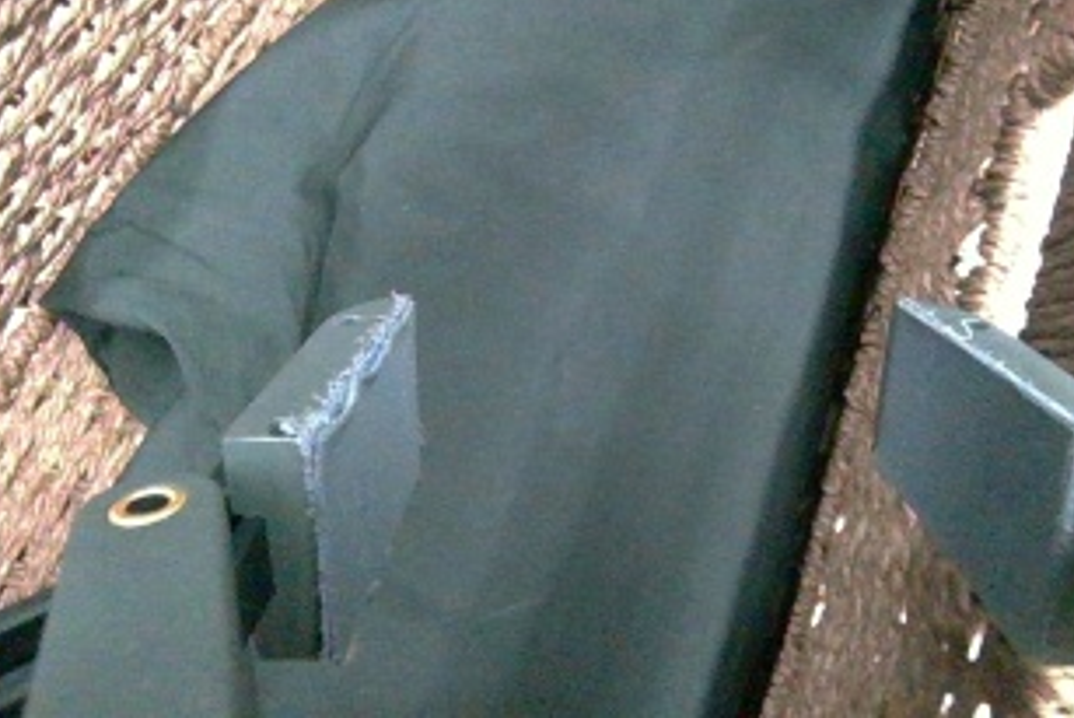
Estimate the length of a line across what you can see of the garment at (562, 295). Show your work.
True size ≈ 23.7 cm
Edges: (50, 295), (862, 295)
Size in pixels = 862 - 50 = 812 px
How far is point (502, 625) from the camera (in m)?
0.17
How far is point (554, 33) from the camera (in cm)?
20.1
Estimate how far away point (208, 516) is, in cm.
6.3
